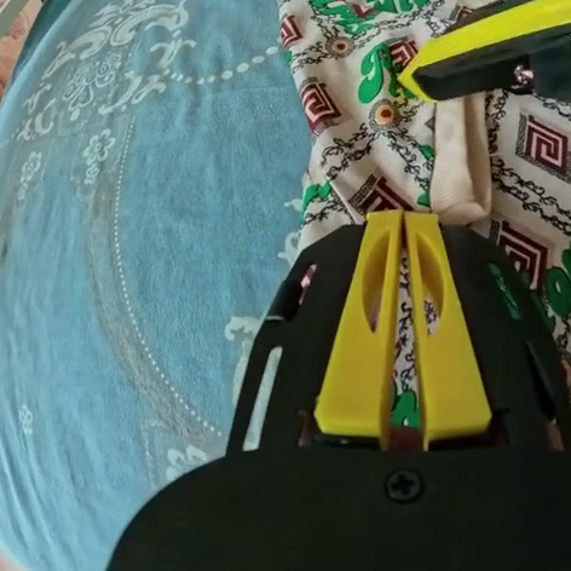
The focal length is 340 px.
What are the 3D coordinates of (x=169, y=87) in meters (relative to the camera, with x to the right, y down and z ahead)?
(-0.113, -0.163, 0.266)

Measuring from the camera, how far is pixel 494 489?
0.044 m

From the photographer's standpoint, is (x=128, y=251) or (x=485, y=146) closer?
(x=485, y=146)

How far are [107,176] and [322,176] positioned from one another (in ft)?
0.618

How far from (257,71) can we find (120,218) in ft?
0.501

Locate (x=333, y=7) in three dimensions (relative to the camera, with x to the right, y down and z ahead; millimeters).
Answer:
(22, -228, 221)

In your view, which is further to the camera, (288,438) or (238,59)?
(238,59)

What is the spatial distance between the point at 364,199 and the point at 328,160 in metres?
0.033

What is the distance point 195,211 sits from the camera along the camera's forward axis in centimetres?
22.6

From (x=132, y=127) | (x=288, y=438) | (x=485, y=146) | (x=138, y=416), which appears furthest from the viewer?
(x=132, y=127)

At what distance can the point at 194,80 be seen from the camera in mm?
259

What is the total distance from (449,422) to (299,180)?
175 mm

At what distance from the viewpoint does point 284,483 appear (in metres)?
0.056

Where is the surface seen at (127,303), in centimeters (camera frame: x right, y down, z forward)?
(-10.8, 1.4, 22.7)

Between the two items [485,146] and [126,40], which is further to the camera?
[126,40]

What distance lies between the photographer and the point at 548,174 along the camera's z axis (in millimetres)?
155

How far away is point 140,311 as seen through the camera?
8.76 inches

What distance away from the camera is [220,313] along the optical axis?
8.01 inches

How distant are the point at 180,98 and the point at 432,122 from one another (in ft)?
0.675

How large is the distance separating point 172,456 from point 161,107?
0.256m

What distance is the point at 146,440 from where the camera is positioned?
0.203m

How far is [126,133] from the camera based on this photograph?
0.269m

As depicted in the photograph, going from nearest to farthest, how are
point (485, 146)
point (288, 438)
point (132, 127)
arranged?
point (288, 438)
point (485, 146)
point (132, 127)
